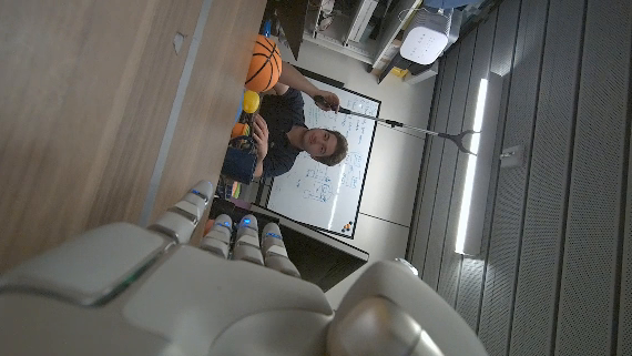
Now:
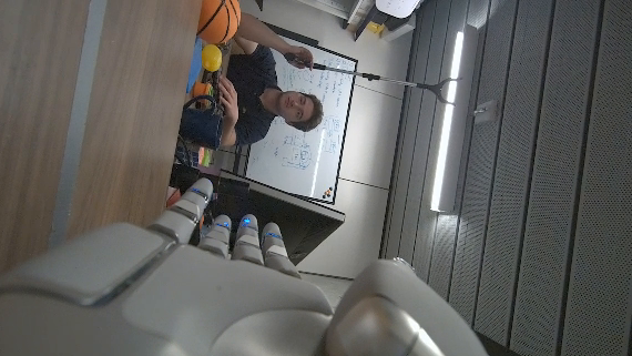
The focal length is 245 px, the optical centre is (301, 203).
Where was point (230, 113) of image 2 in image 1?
[260, 148]
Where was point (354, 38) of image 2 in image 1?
[378, 81]
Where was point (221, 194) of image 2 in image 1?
hidden
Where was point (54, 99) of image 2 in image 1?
[147, 155]
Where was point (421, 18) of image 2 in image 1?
[444, 65]
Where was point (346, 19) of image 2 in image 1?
[371, 64]
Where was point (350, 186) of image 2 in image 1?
[370, 222]
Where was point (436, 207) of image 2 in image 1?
[460, 251]
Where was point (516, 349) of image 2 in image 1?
out of view
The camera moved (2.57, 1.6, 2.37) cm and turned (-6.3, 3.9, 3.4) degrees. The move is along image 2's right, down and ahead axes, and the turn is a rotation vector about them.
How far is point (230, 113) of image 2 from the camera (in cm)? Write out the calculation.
Match in image 1: (260, 148)
Lens distortion: small, but non-square pixels can throw off triangulation
Estimated depth ~ 99.3 cm
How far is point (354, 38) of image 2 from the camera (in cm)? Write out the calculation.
Match in image 1: (378, 81)
Lens distortion: small, but non-square pixels can throw off triangulation
Estimated depth ~ 228.0 cm
